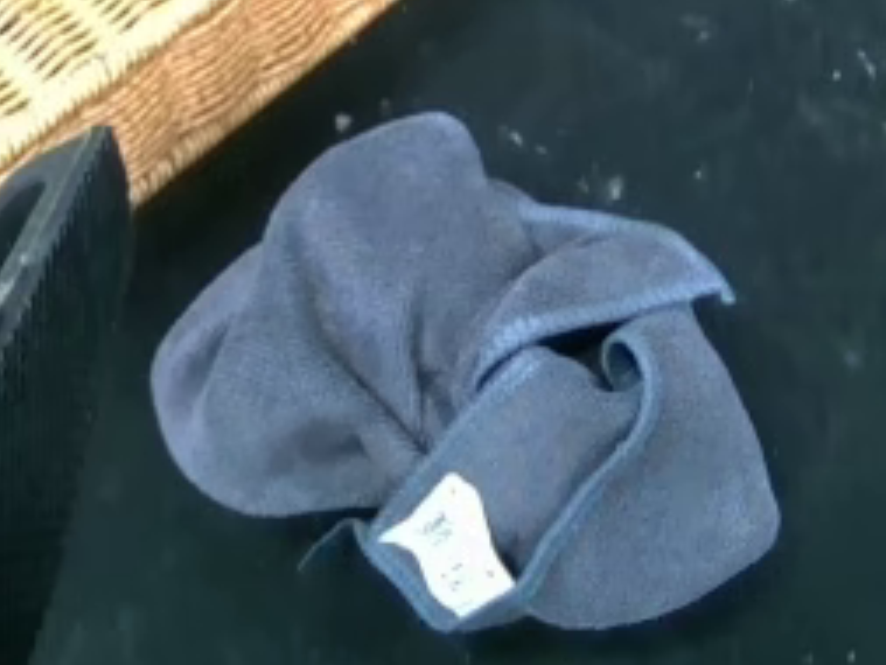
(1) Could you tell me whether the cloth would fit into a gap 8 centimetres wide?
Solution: Nope
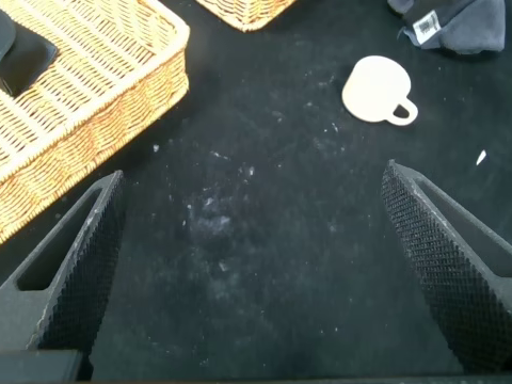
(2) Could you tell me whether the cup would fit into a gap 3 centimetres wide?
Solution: Nope
